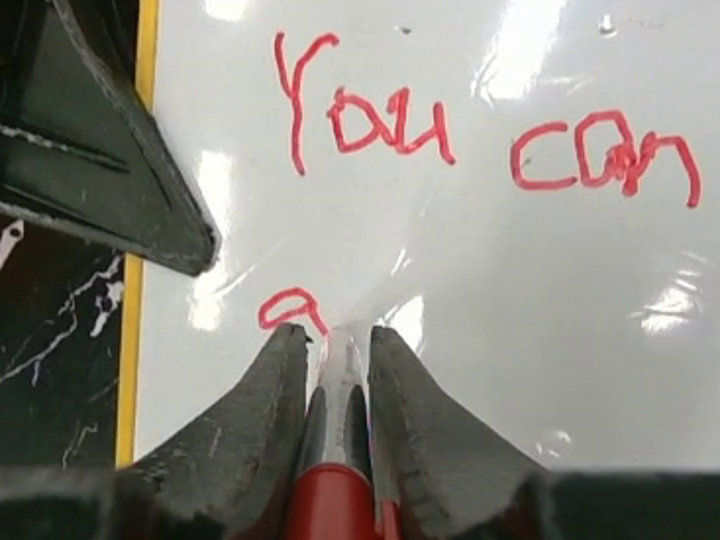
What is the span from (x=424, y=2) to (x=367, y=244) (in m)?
0.065

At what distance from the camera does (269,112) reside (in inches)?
8.34

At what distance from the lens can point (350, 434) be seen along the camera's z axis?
10.6 centimetres

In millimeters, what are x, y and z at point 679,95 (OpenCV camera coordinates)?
(78, -43, 187)

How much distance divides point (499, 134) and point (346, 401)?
0.104 m

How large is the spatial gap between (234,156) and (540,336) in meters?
0.098

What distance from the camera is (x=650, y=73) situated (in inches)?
7.39

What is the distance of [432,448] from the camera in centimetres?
8.6

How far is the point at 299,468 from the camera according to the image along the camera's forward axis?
3.72 inches

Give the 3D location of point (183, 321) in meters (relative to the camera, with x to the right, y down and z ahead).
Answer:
(-0.052, 0.015, 0.228)

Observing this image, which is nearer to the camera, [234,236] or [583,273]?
[583,273]

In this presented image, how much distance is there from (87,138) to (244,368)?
3.16 inches

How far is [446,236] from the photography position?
0.207m

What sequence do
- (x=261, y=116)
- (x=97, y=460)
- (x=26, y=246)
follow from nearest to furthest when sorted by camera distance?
(x=261, y=116) < (x=97, y=460) < (x=26, y=246)

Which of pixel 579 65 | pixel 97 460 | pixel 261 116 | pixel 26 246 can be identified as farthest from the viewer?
pixel 26 246

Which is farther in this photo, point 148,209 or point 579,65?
point 148,209

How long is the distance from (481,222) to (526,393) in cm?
4.8

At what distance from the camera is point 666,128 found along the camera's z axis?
18.9cm

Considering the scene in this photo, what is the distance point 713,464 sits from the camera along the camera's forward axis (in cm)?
20.3

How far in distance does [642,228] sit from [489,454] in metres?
0.128

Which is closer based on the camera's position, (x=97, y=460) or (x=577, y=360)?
(x=577, y=360)

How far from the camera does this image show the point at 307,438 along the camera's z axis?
0.103m

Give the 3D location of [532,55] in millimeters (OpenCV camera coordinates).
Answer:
(44, -54, 194)
